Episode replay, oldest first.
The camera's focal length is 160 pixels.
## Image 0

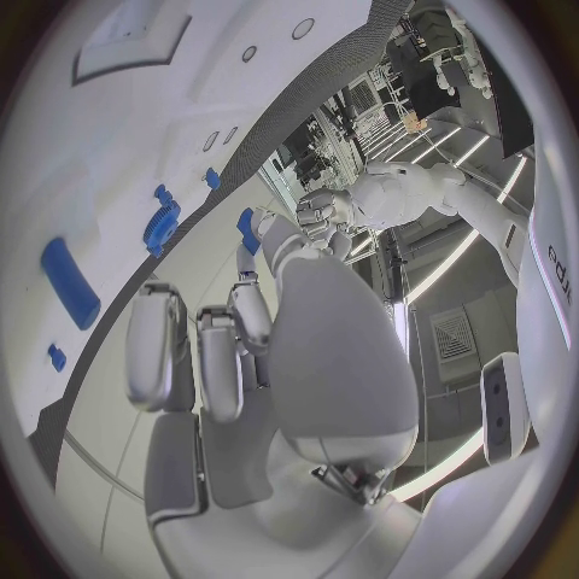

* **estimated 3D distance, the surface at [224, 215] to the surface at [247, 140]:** 88.6 cm.
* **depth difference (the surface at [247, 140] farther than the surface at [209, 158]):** 8.5 cm.
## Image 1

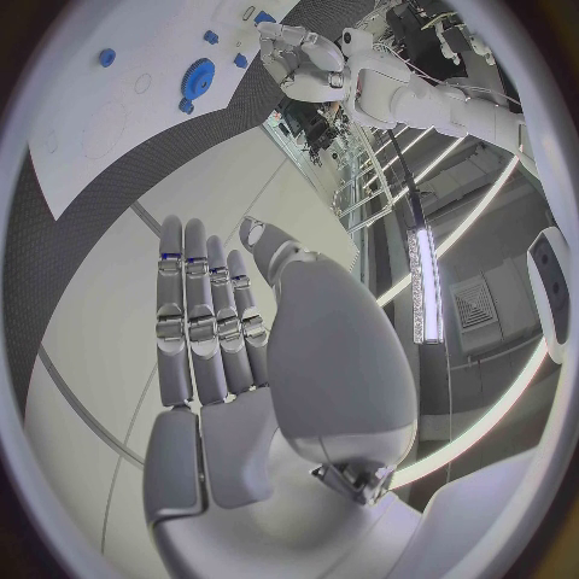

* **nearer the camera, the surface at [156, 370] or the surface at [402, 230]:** The surface at [156, 370].
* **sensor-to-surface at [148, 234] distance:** 77.7 cm.
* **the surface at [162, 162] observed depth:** 23.3 cm.
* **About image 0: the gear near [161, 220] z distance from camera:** 14.9 cm.
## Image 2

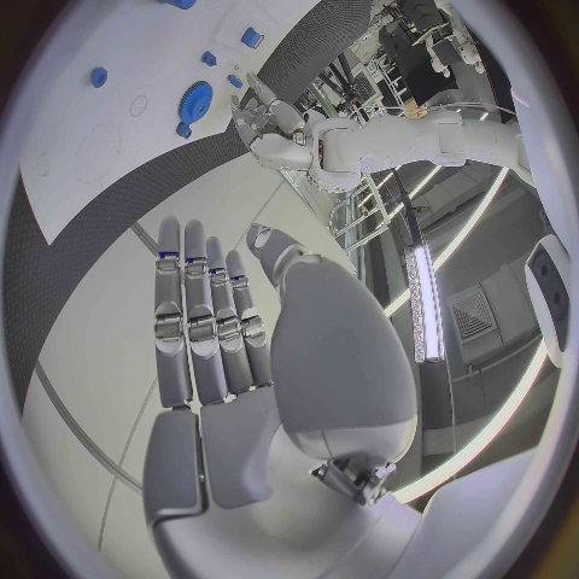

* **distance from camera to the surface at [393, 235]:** 249.8 cm.
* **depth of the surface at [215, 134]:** 27.9 cm.
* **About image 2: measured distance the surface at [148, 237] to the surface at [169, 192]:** 77.6 cm.
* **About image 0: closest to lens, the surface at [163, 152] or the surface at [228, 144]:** The surface at [163, 152].
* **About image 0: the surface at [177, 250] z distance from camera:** 90.8 cm.
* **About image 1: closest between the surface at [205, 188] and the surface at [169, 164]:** The surface at [169, 164].
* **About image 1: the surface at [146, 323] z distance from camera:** 77.4 cm.
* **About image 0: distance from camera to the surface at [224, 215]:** 104.0 cm.
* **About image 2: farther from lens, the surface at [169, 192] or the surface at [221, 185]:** The surface at [221, 185].
